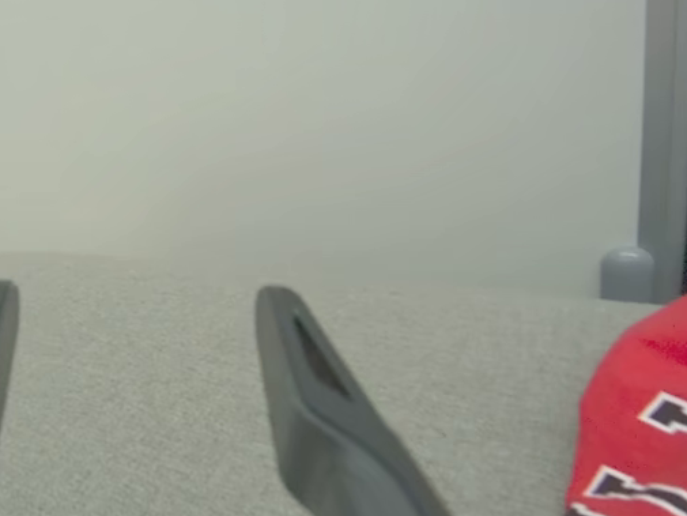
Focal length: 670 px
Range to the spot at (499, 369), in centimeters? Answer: 33.2 cm
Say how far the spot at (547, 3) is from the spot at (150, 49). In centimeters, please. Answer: 38.5 cm
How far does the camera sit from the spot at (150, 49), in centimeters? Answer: 71.2 cm
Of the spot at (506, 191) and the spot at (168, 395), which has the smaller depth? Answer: the spot at (168, 395)
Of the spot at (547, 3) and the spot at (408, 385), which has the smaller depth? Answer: the spot at (408, 385)
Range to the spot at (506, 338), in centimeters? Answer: 35.9 cm
